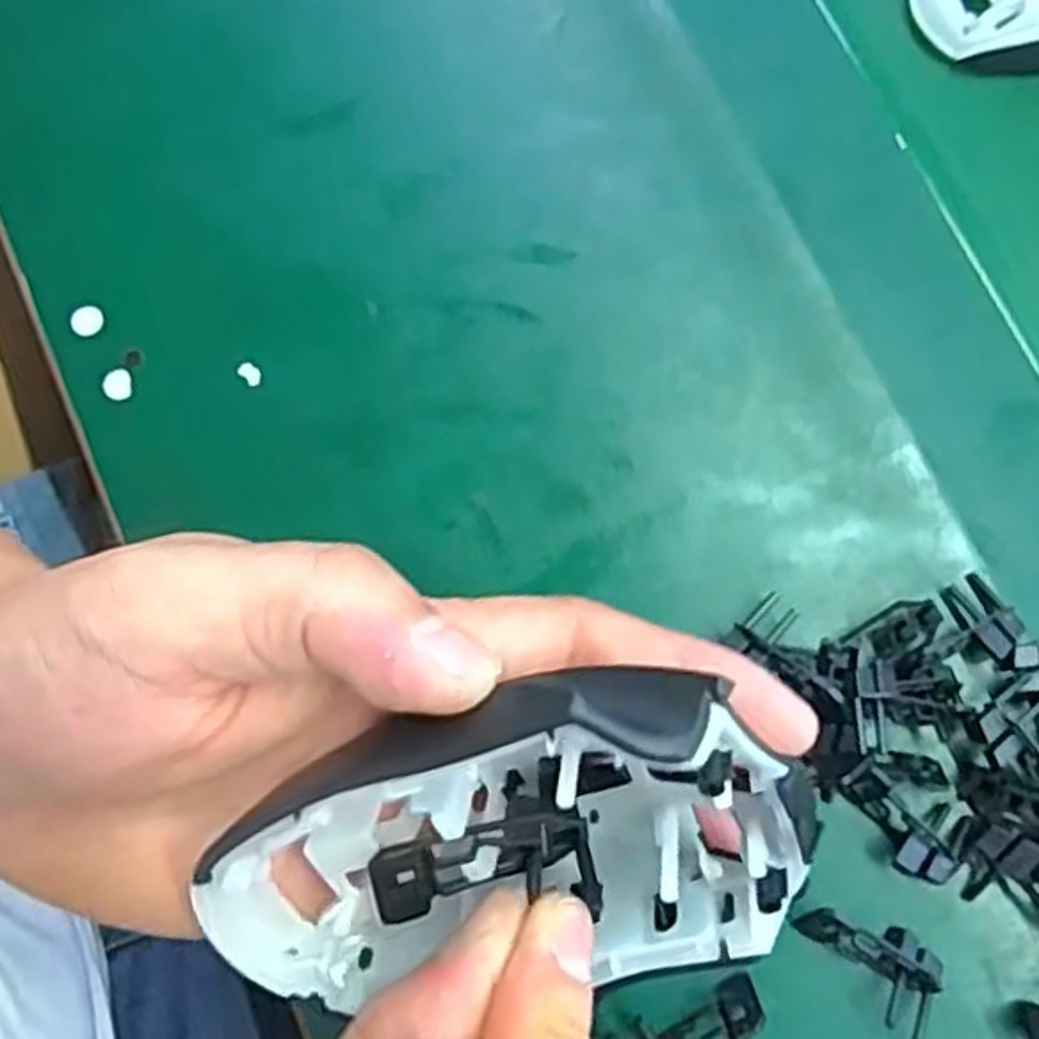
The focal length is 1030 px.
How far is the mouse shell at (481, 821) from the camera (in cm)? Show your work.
Edge pixels: (189, 894), (818, 817)
Actual size: about 12.1 cm
Apparent size = sqrt((818 - 189)^2 + (894 - 817)^2) = 634 px
Distance = focal length * actual size / apparent size = 1030 * 12.1 / 634 = 19.7 cm
